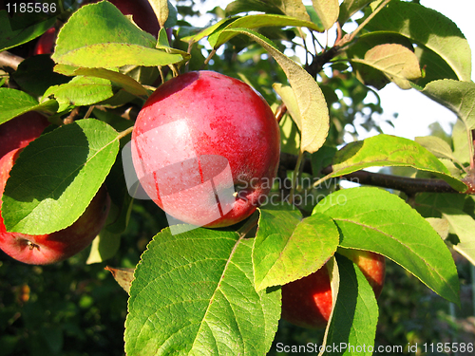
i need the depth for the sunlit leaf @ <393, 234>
23.7 cm
